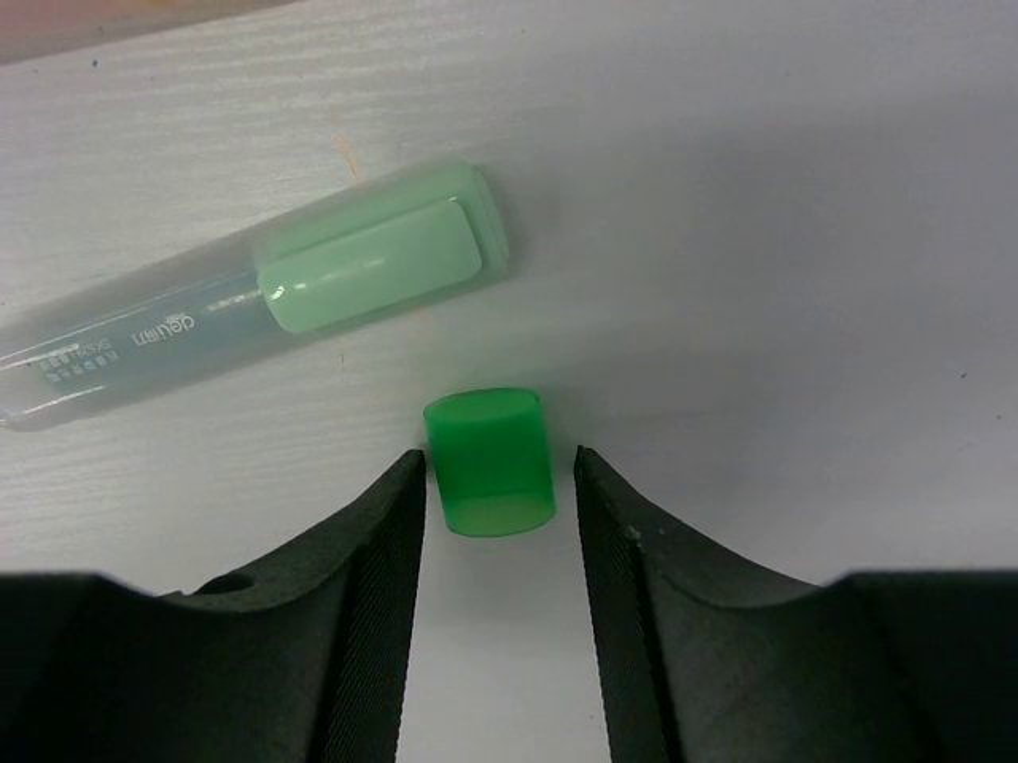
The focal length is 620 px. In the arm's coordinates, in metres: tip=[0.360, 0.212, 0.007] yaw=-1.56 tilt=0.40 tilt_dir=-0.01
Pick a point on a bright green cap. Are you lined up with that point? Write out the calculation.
Bright green cap: at (485, 433)
Where the gripper would land: (498, 469)
Error right in the image ≈ -0.003 m
Error up in the image ≈ 0.016 m
Image right, in the arm's axes = (cos(yaw), sin(yaw)) = (cos(-1.56), sin(-1.56)) = (0.011, -1.000)
Image up, in the arm's axes = (-sin(yaw), cos(yaw)) = (1.000, 0.011)
Move = error right * image right + error up * image up = -0.003 * (0.011, -1.000) + 0.016 * (1.000, 0.011) = (0.016, 0.003) m
Goal = tip + move = (0.360, 0.212) + (0.016, 0.003) = (0.376, 0.215) m
Length of the move = sqrt(0.016^2 + 0.003^2) = 0.016 m
Lined up (within 0.02 m)? 0.016 < 0.02, so yes
